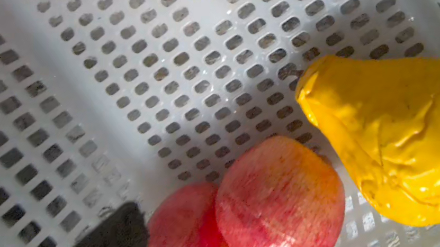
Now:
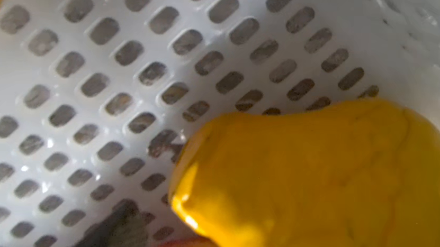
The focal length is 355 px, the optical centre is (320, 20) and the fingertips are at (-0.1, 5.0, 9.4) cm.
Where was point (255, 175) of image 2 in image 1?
[352, 83]
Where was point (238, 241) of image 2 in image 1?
[339, 114]
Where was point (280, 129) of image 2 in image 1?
[367, 64]
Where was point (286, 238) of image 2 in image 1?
[369, 111]
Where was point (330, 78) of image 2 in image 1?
[400, 47]
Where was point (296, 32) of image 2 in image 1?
[382, 12]
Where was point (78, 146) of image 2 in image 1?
[238, 64]
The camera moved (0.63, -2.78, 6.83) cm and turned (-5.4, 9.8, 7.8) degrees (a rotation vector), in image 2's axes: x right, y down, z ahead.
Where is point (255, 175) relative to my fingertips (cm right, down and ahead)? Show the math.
Match in image 1: (352, 83)
Lens distortion: small
Without the rotation = (352, 83) rotated by (5.4, -9.8, -7.8) degrees = (297, 48)
Parallax in y = 48 - 175 = -127 px
Pixels from centre = 48 - 20 = 28 px
Depth = (focal length × move down - pixels from centre × move ahead) / parallax = (355 × (-2.78) - 28 × 6.83) / (-127) = (-986.9 - 191.24) / (-127) = -1178.14 / (-127) = 9.3 cm
Right of the camera ≈ -1.7 cm
Down from the camera ≈ 3.8 cm
Offset = (right, down, depth) - fingertips = (-1.7, 3.8, 9.3) - (-0.1, 5.0, 9.4) = (-1.6, -1.2, -0.1) cm
Would closing now pinch that exact spot? maybe
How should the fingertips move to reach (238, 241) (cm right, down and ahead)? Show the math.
Match in image 1: (339, 114)
Lens distortion: small
Without the rotation = (339, 114) rotated by (5.4, -9.8, -7.8) degrees = (289, 80)
Parallax in y = 80 - 241 = -161 px
Pixels from centre = 80 - 20 = 60 px
Depth = (focal length × move down - pixels from centre × move ahead) / parallax = (355 × (-2.78) - 60 × 6.83) / (-161) = (-986.9 - 409.8) / (-161) = -1396.7 / (-161) = 8.7 cm
Right of the camera ≈ -2.0 cm
Down from the camera ≈ 5.1 cm
Offset = (right, down, depth) - fingertips = (-2.0, 5.1, 8.7) - (-0.1, 5.0, 9.4) = (-1.9, 0.1, -0.7) cm
Would closing now pinch that exact spot? yes
